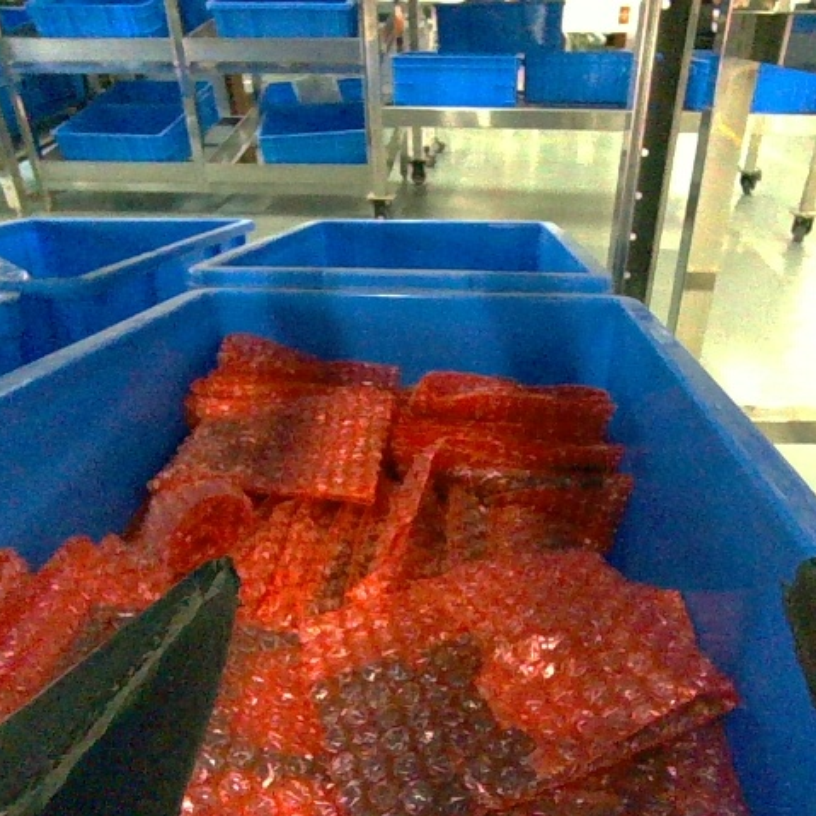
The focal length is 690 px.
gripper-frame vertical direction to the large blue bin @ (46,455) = down
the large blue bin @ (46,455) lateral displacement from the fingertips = 8.4 in to the left
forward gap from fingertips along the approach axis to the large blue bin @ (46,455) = 8.2 in
